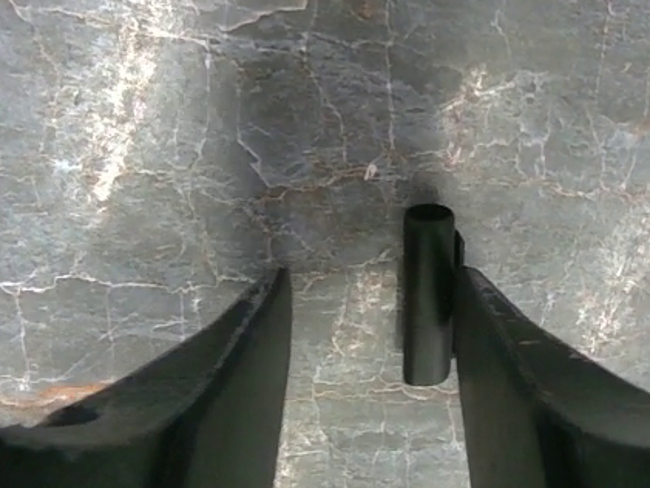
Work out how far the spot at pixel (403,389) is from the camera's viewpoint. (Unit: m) ~0.169 meters.
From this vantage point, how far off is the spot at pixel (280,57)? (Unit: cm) ~13.1 centimeters.
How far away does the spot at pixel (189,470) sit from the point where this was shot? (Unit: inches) ~2.8 inches.
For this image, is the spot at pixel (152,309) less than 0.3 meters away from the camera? Yes.
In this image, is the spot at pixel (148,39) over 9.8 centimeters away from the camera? Yes.
